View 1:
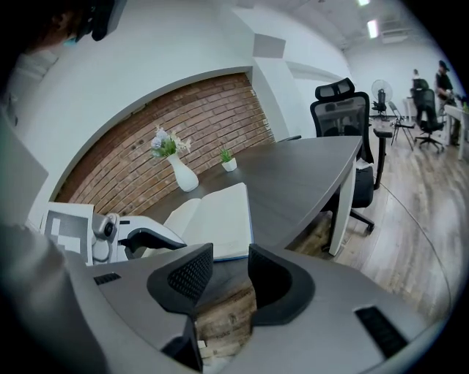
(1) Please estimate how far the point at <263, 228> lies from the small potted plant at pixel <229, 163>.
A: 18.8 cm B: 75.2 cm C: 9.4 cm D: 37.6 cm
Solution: D
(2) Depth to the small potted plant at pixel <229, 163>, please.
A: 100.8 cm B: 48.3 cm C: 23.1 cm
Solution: B
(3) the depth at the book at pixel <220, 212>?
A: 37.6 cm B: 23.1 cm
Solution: B
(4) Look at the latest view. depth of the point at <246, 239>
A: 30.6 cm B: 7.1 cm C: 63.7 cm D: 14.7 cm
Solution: D
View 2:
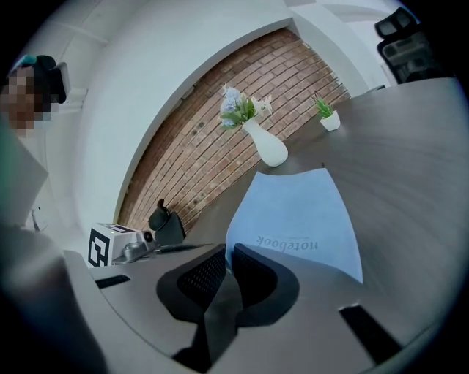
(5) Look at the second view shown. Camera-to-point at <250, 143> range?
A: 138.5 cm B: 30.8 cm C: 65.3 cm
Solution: C
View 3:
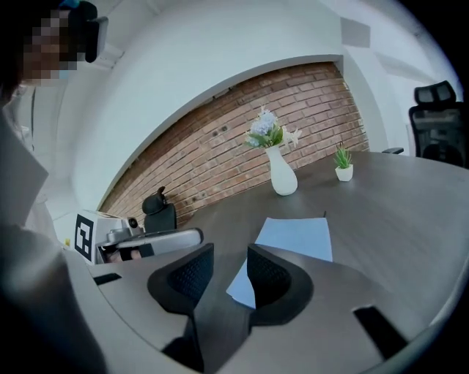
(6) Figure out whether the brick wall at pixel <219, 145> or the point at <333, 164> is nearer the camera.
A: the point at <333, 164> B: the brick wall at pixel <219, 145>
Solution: A
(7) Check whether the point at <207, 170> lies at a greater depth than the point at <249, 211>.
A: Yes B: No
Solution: A
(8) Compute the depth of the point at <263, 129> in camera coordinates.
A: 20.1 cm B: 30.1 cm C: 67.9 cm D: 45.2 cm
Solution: B
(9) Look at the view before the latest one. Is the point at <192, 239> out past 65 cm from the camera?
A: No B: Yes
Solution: A
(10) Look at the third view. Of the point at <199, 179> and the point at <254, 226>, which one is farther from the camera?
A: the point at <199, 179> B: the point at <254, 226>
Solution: A
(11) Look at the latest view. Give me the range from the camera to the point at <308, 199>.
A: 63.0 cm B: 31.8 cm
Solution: B
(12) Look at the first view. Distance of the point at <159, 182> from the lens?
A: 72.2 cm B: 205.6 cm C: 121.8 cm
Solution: A
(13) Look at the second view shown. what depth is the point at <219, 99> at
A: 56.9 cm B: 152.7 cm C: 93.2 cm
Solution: A
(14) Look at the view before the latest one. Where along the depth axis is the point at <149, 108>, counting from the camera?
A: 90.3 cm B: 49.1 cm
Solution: B
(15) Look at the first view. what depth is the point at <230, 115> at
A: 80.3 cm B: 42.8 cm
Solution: A
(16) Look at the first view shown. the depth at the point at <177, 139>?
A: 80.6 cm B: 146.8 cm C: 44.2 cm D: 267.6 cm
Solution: C
